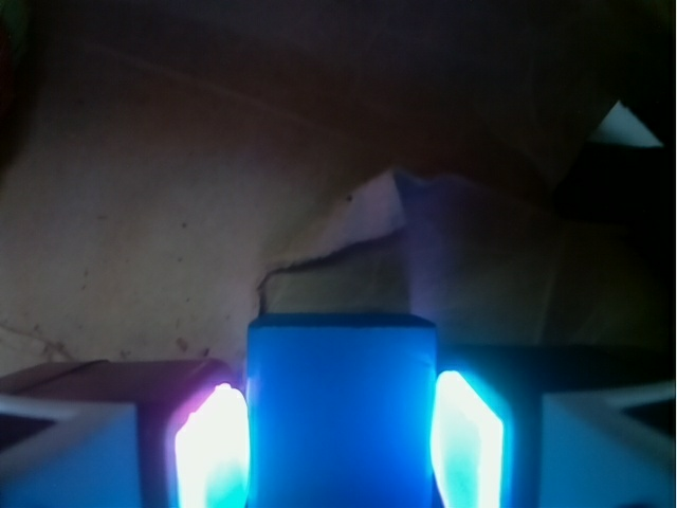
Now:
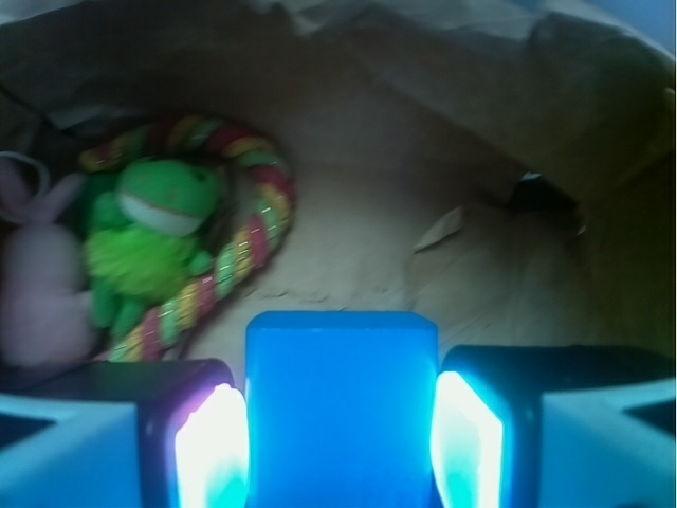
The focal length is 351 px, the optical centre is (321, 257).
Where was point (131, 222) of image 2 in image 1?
out of view
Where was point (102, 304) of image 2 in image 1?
out of view
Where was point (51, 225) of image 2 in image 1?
out of view
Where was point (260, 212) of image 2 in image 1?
out of view
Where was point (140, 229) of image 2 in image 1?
out of view
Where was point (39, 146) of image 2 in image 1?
out of view
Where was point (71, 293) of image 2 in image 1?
out of view
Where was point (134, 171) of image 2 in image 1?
out of view
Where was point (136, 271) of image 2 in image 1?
out of view
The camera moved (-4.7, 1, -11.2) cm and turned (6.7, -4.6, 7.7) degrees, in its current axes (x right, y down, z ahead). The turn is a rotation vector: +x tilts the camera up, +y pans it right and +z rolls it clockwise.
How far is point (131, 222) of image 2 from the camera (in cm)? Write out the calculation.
Same point in image 1: out of view, so can't triangulate
Depth by eye ≈ 14.0 cm
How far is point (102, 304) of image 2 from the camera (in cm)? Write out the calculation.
Same point in image 1: out of view, so can't triangulate
Depth by eye ≈ 14.7 cm
